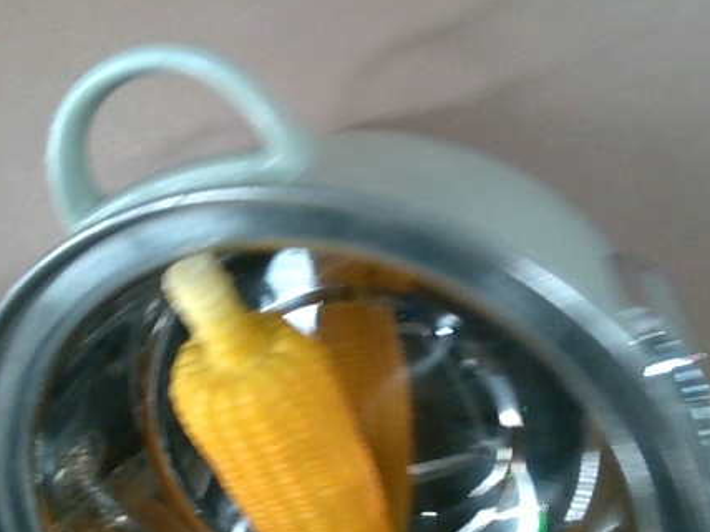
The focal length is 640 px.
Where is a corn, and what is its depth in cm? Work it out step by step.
Pixel: (256, 393)
Edges: (220, 483), (344, 399)
Span in pixels = sqrt((344 - 220)**2 + (483 - 399)**2) = 150 px
True span ~ 5.1 cm
Depth = focal length * true span / span in pixels = 640 * 5.1 / 150 = 21.8 cm
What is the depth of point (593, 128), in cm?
25.5
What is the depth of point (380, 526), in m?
0.23
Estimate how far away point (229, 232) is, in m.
0.17
